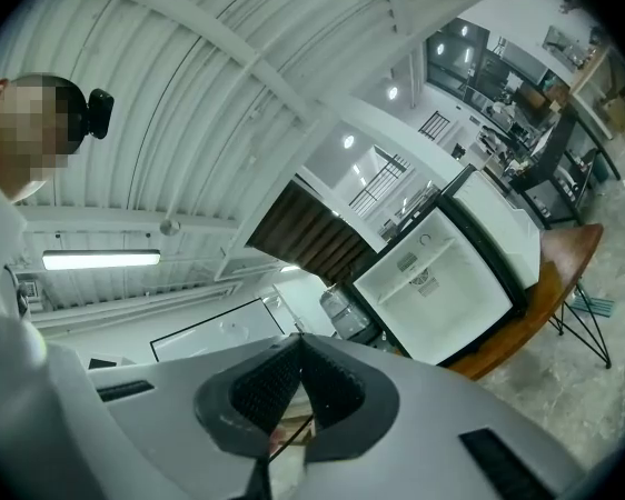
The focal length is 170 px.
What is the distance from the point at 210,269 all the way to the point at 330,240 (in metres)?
2.18

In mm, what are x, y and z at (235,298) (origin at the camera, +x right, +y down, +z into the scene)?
(-1625, 1030, 3245)

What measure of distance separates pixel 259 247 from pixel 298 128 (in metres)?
1.80

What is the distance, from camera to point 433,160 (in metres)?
1.08

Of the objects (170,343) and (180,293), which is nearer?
(170,343)

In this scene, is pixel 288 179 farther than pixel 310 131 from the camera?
Yes

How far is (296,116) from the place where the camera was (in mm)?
1536

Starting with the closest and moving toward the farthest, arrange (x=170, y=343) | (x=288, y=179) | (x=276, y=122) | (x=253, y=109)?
(x=170, y=343), (x=253, y=109), (x=276, y=122), (x=288, y=179)

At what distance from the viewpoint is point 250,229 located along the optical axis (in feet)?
7.25

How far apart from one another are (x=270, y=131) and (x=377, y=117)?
1.07 m

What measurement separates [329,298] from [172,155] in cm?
266.0

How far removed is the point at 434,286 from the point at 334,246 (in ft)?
8.05

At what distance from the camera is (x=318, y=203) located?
2511 mm

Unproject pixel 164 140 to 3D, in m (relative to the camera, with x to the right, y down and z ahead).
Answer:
(-1.180, -0.897, 0.911)

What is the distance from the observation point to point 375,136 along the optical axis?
139.0 centimetres

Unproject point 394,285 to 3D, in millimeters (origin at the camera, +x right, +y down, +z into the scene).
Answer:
(350, 148, 676)

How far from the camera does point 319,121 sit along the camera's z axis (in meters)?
1.52

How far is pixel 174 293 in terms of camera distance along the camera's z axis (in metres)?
2.18

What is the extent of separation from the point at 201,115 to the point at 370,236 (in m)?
1.91

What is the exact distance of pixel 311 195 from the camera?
2.37 meters

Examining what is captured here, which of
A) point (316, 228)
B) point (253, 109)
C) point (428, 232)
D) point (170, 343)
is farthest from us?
point (316, 228)

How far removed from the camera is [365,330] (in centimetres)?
245.3

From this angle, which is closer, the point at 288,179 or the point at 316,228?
the point at 288,179
